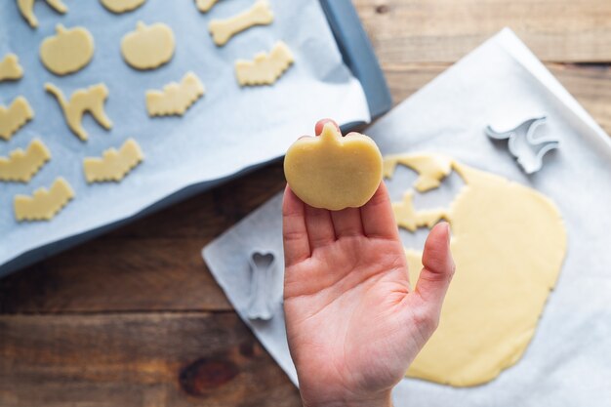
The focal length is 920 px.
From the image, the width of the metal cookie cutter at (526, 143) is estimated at 0.061 meters.
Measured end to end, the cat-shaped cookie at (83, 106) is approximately 0.071 meters.
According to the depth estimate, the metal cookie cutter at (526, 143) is 0.873 meters from the camera.
